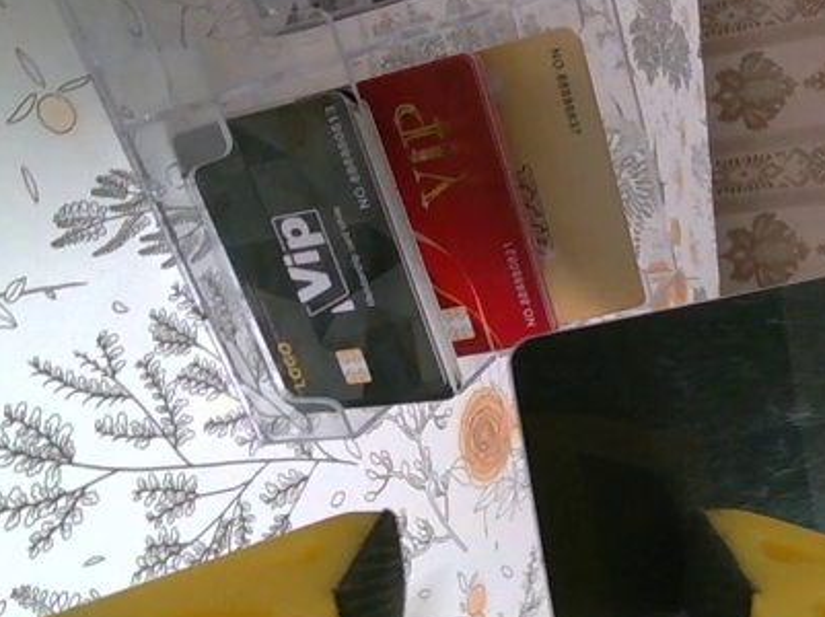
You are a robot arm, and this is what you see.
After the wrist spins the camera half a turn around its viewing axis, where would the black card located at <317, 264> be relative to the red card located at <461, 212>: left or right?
right

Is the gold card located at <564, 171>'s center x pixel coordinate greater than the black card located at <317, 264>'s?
yes

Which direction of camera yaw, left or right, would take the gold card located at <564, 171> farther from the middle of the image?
left

